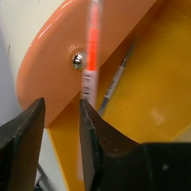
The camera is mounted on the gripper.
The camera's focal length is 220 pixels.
[request] If the gripper were to line up with the thin grey pen at (x=116, y=77), would it shift left or right?
[reply] right
[request] Relative to my gripper, is the drawer at (x=183, y=71) on the left or the right?
[reply] right
[request] how far ahead along the gripper direction is the thin grey pen at (x=116, y=77)
Measure in inches.
[reply] ~4.6 in
[request] Need depth of the drawer at (x=183, y=71) from the camera. Measure in inches.
[reply] ~9.7 in
